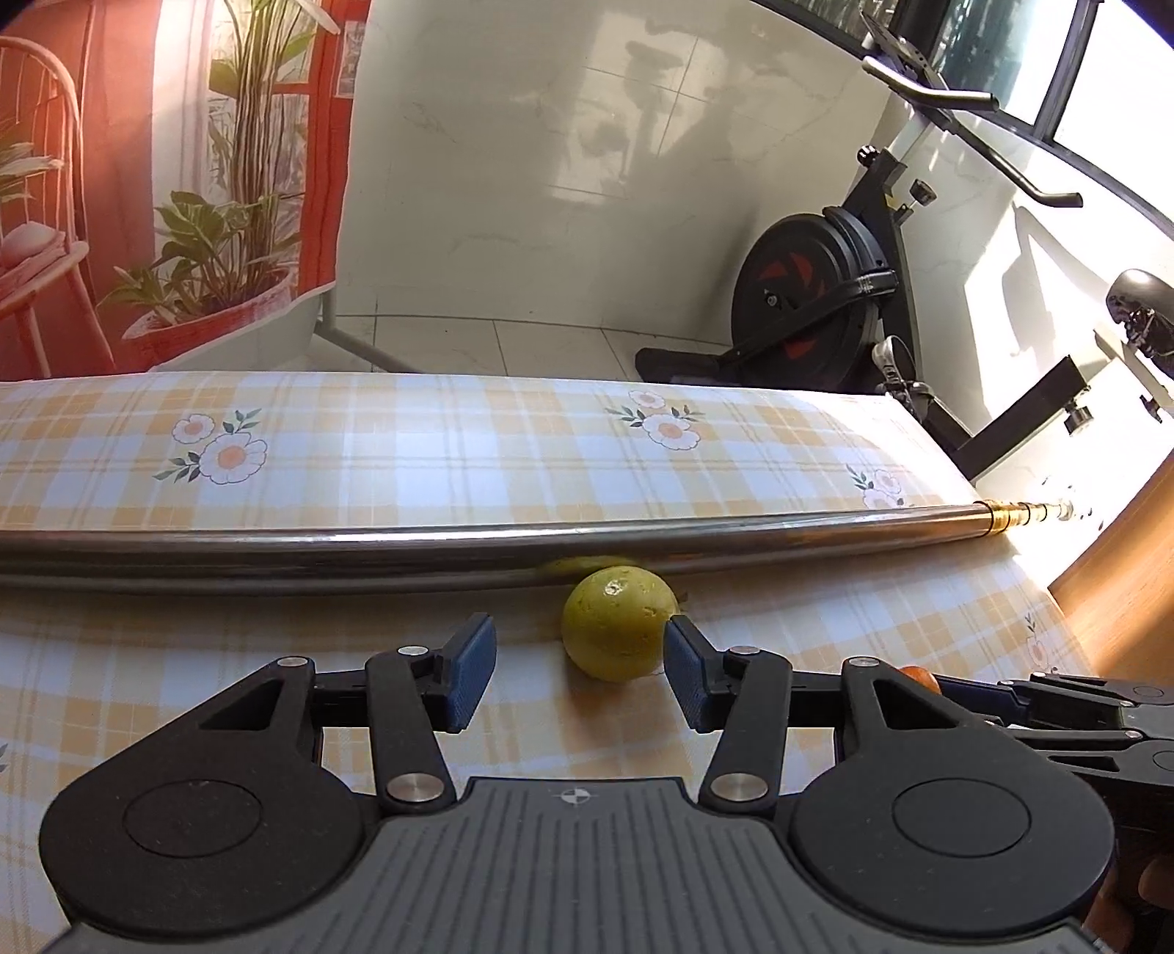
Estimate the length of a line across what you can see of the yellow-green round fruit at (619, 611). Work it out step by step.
Actual span ≈ 4.6 cm
Edges: (599, 678), (634, 566)
Span in pixels = √((634 - 599)² + (678 - 566)²) = 117 px
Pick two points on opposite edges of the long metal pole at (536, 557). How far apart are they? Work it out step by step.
Actual span ≈ 2.5 cm
Edges: (535, 525), (537, 584)
Span in pixels = √((537 - 535)² + (584 - 525)²) = 59 px
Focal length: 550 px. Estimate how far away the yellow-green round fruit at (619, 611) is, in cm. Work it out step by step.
Distance = focal length × actual span / span in pixels = 550 × 4.6 / 117 = 21.6 cm
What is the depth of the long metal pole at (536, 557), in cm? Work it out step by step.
Distance = focal length × actual span / span in pixels = 550 × 2.5 / 59 = 23.3 cm
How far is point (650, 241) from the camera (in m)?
1.261
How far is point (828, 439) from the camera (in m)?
0.399
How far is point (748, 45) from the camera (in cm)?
89.2
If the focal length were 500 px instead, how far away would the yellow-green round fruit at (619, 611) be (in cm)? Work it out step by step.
Distance = focal length × actual span / span in pixels = 500 × 4.6 / 117 = 19.7 cm
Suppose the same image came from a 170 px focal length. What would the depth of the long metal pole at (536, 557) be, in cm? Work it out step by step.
Distance = focal length × actual span / span in pixels = 170 × 2.5 / 59 = 7.2 cm
